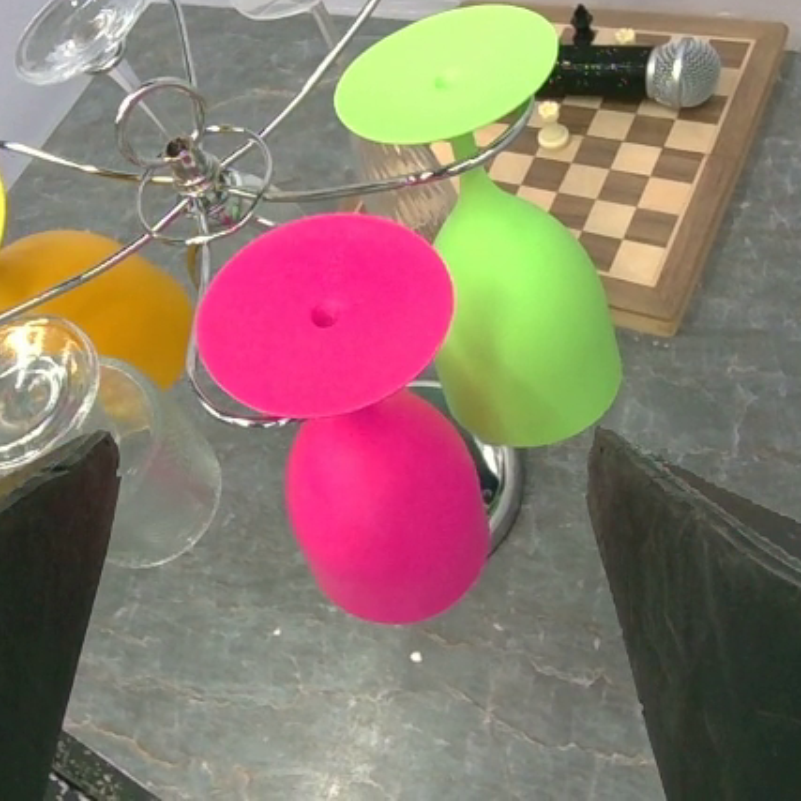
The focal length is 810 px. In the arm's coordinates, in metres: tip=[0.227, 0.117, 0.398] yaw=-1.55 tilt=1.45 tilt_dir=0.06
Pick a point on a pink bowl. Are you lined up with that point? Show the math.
Pink bowl: pixel (385, 490)
Where the gripper would land if lowered straight down: (573, 725)
Error right in the picture: about -0.030 m
Error up in the picture: about 0.045 m
Picture right, in the arm's axes = (cos(yaw), sin(yaw)) = (cos(-1.55), sin(-1.55)) = (0.021, -1.000)
Picture up, in the arm's axes = (-sin(yaw), cos(yaw)) = (1.000, 0.021)
Move = error right * picture right + error up * picture up = -0.030 * (0.021, -1.000) + 0.045 * (1.000, 0.021) = (0.044, 0.031) m
Target = tip + move = (0.227, 0.117) + (0.044, 0.031) = (0.271, 0.148) m
Length of the move = sqrt(0.044^2 + 0.031^2) = 0.054 m
Lined up (within 0.02 m)? 0.054 >= 0.02, so no
